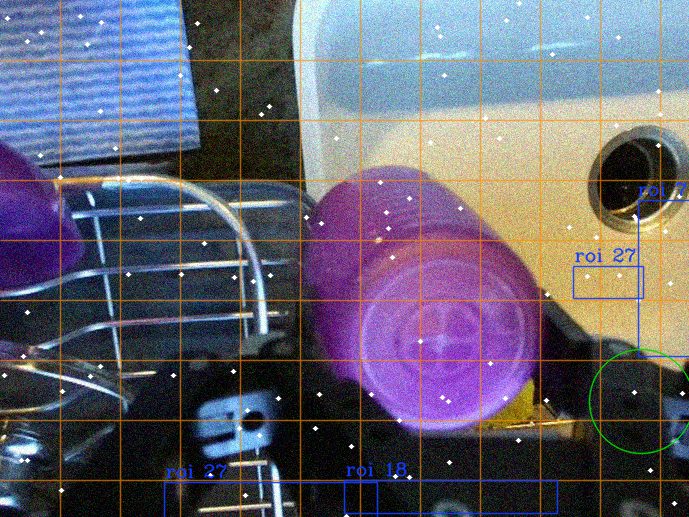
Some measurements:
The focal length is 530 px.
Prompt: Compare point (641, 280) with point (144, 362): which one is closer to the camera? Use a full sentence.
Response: Of point (641, 280) and point (144, 362), nearest the camera position is point (144, 362).

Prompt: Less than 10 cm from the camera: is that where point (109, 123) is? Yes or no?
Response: no

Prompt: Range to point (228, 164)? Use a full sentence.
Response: Relative to the camera, point (228, 164) sits at a depth of 31.7 cm.

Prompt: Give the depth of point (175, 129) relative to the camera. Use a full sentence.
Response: Point (175, 129) is at a depth of 30.4 cm.

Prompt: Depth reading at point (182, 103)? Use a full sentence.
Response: Judging by eye, point (182, 103) is 30.0 cm from the camera.

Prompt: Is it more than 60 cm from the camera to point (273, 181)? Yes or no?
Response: no

